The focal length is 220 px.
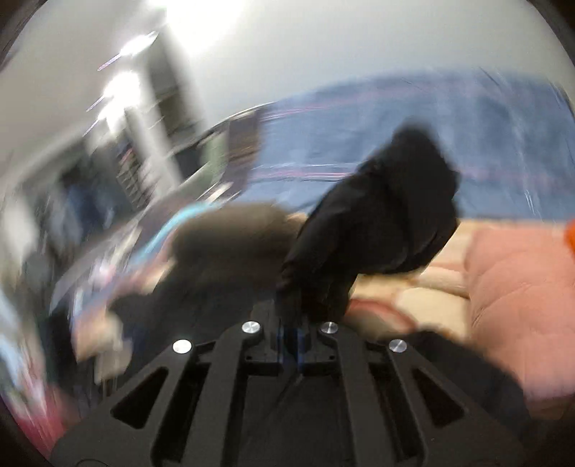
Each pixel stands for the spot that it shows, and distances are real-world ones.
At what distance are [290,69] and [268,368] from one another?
1.274 meters

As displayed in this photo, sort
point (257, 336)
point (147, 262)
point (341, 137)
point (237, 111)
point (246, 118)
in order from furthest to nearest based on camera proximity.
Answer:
1. point (237, 111)
2. point (246, 118)
3. point (341, 137)
4. point (147, 262)
5. point (257, 336)

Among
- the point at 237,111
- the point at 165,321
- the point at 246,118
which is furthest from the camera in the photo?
the point at 237,111

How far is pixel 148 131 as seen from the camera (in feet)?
8.467

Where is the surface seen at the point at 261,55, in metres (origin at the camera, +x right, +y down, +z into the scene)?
(-0.152, -1.025, 1.008)

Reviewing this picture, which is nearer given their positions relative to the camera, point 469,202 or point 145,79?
point 469,202

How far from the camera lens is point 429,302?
0.275 metres

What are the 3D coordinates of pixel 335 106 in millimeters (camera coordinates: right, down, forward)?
(201, -515, 818)

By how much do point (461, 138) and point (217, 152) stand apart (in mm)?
1390

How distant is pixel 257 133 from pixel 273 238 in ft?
3.183

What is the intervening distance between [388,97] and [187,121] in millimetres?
3694

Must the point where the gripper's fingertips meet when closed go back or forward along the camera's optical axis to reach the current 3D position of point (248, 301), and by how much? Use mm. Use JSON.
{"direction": "forward", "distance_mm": 168}

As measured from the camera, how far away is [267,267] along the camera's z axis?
0.363 m

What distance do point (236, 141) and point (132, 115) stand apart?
275.0 cm

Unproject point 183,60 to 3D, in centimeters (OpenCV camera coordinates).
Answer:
(-95.2, -153.9, 142.2)

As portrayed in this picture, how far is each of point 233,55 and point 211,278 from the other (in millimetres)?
1478

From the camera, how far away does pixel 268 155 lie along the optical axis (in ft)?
3.324

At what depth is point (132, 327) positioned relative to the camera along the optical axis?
28.8cm

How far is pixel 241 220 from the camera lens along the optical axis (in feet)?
1.097

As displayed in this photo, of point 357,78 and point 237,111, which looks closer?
point 357,78

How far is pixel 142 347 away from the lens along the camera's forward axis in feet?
0.845

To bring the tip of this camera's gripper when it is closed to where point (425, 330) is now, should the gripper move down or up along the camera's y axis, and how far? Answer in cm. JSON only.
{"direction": "down", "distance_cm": 9.6}

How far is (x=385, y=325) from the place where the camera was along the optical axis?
251 mm

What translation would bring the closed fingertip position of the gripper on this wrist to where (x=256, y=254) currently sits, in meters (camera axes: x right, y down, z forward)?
(-0.051, 0.004, 0.221)

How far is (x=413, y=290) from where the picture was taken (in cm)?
31.1

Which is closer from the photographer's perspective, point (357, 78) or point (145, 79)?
point (357, 78)

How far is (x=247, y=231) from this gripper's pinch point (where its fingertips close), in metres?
0.206
